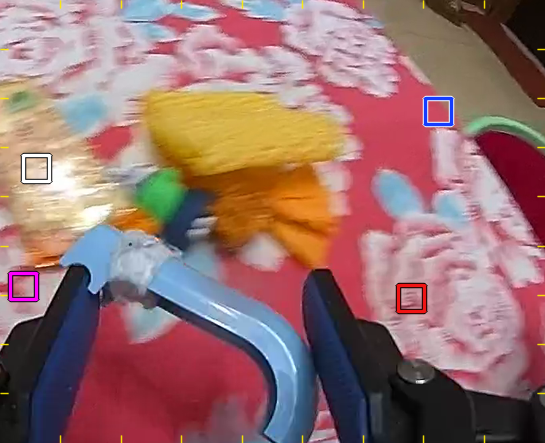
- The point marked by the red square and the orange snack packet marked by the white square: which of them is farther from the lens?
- the point marked by the red square
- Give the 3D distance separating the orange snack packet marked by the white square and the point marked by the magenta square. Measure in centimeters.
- 5 centimeters
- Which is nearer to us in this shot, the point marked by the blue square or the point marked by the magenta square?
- the point marked by the magenta square
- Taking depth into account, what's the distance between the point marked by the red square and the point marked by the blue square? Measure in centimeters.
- 19 centimeters
